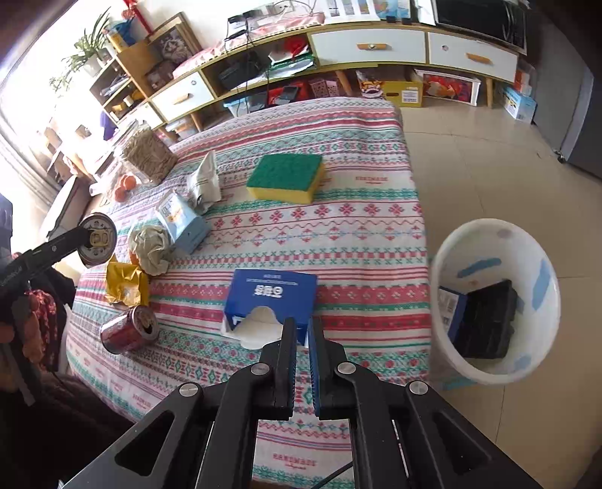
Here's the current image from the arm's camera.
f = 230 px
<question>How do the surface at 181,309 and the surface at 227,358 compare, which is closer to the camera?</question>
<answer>the surface at 227,358</answer>
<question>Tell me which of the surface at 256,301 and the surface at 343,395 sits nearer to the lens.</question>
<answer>the surface at 343,395</answer>
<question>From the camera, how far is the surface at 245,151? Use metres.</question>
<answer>about 0.360 m</answer>
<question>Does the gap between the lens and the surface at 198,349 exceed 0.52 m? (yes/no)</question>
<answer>no</answer>
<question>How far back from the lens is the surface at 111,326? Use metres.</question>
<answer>about 0.221 m</answer>
